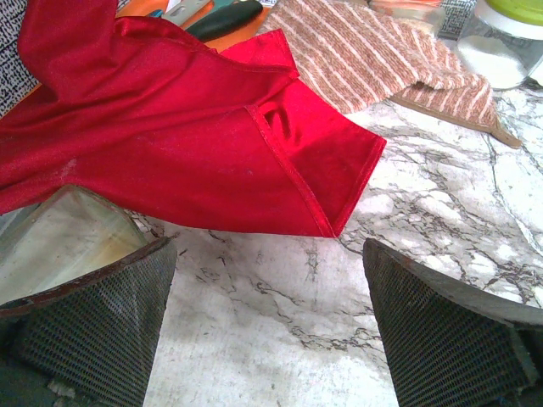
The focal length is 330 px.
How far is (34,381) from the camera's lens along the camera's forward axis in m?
0.066

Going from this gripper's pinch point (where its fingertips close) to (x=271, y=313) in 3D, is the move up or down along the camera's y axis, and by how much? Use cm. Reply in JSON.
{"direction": "down", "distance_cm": 5.1}

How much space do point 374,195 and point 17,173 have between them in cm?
25.1

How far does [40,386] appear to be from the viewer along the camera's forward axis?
2.68 inches

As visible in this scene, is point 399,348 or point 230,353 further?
point 230,353

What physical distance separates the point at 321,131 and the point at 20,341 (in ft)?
0.883

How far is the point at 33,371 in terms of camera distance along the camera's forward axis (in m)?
0.064

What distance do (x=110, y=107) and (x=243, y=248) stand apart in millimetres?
174

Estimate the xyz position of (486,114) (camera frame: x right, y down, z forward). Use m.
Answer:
(0.208, -0.088, 0.318)

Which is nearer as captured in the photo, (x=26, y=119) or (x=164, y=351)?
(x=164, y=351)

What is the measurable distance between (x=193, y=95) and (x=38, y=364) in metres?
0.269

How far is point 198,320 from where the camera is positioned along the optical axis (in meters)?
0.206

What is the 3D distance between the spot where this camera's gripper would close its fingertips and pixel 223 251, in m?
0.089

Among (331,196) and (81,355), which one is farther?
(331,196)

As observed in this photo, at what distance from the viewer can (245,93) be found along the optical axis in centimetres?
29.3

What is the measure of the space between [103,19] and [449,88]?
33.6 centimetres

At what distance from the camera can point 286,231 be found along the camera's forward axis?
0.225 meters

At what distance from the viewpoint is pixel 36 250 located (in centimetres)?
21.9

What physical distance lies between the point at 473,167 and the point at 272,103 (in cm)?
18.6

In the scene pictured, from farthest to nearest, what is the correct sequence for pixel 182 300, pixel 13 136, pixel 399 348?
pixel 13 136, pixel 182 300, pixel 399 348

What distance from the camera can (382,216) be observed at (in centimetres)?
25.6

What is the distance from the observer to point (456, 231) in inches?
9.92

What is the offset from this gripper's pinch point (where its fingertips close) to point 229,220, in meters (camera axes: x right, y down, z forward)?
(-0.020, -0.008, 0.064)

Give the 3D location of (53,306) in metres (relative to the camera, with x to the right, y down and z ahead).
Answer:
(-0.049, 0.023, 0.074)

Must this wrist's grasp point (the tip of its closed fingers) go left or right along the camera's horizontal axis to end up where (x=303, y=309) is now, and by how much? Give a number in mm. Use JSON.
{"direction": "right", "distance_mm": 27}

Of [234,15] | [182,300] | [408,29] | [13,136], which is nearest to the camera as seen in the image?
[182,300]

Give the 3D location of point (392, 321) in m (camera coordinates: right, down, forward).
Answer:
(0.042, 0.040, 0.113)
